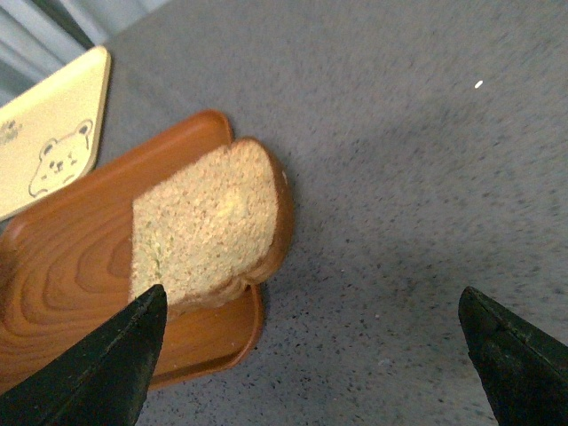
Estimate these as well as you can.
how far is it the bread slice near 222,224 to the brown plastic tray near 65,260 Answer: 21.0 cm
